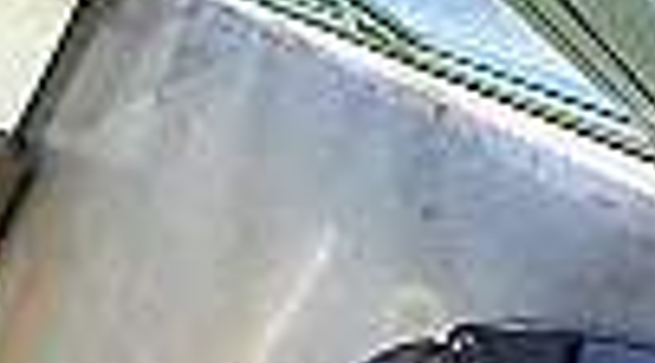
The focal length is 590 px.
> How far away from the viewer does the spot at pixel (210, 119) sit in m? Answer in a sentence.
From where the picture was taken, the spot at pixel (210, 119) is about 2.43 m away.
> How far away from the viewer does the grey floor at (210, 204) sit in m? Answer in a sentence.
From where the picture was taken, the grey floor at (210, 204) is about 2.24 m away.
> How far away from the viewer does the spot at pixel (132, 217) sit in m? Answer in a sentence.
From where the picture was taken, the spot at pixel (132, 217) is about 2.65 m away.
> How far away from the viewer does the spot at pixel (463, 301) sit in m? Answer in a sentence.
From where the picture was taken, the spot at pixel (463, 301) is about 1.32 m away.
> How far away from the viewer does the spot at pixel (340, 281) sit in m? Answer in a sentence.
From where the picture was taken, the spot at pixel (340, 281) is about 1.63 m away.
> How far away from the viewer does the spot at pixel (243, 152) sit in m? Answer in a sentence.
From where the picture was taken, the spot at pixel (243, 152) is about 2.18 m away.
> Which sits in front relative to the camera, the spot at pixel (327, 87) or the spot at pixel (178, 48)? Answer in a sentence.
Depth-wise, of the spot at pixel (327, 87) and the spot at pixel (178, 48), the nearer is the spot at pixel (327, 87).
